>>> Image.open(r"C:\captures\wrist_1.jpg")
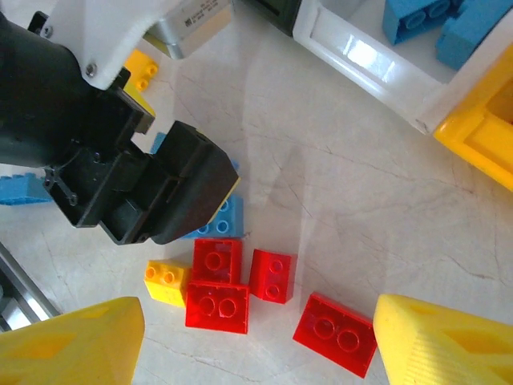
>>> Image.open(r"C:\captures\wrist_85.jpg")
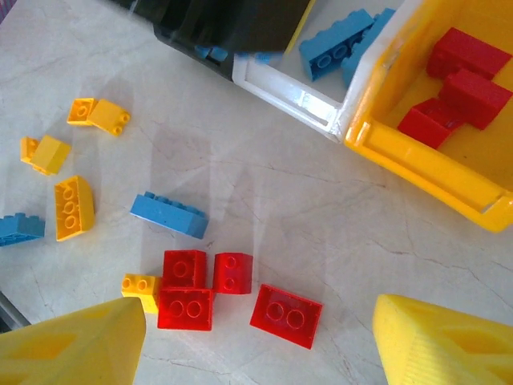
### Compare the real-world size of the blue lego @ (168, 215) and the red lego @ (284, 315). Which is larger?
The blue lego

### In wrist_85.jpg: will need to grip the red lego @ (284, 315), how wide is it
0.031 metres

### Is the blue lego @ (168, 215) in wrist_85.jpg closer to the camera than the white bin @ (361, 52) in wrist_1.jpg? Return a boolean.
False

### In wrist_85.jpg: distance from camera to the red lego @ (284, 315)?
0.231 metres

